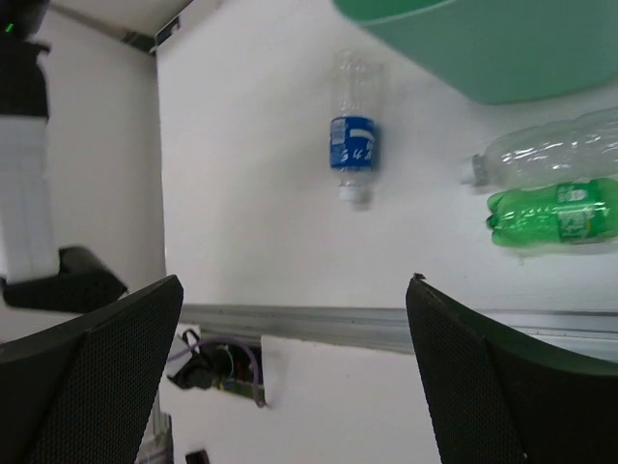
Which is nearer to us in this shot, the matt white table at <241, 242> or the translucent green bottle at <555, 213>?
It looks like the translucent green bottle is nearer.
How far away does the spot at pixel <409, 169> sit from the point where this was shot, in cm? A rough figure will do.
Close to 52 cm.
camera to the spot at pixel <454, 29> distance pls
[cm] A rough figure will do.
I'd say 26 cm.
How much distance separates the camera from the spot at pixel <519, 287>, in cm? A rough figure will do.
I'd estimate 43 cm.
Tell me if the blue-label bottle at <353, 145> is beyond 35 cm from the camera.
yes
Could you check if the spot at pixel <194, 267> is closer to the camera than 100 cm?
yes
